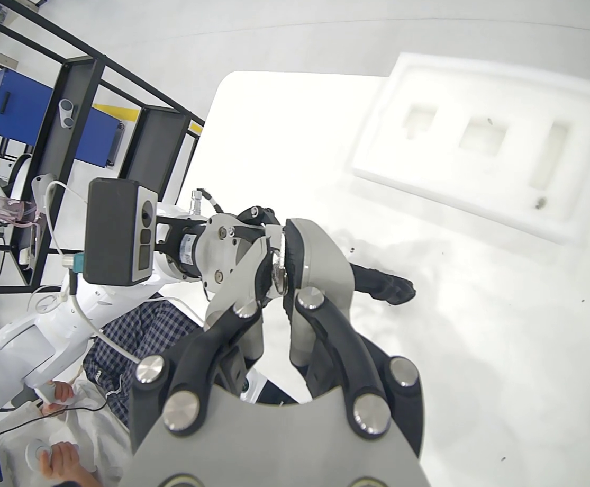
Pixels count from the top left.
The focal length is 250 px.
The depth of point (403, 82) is 38.8 centimetres.
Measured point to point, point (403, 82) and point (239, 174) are 36.0 centimetres apart.
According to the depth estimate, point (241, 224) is 21.3 centimetres from the camera.
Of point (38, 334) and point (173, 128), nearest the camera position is point (38, 334).
